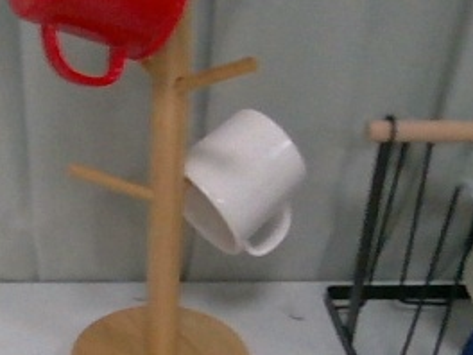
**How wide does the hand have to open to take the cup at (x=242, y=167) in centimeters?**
8.8 centimetres

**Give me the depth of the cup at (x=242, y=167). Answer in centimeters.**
43.2 centimetres

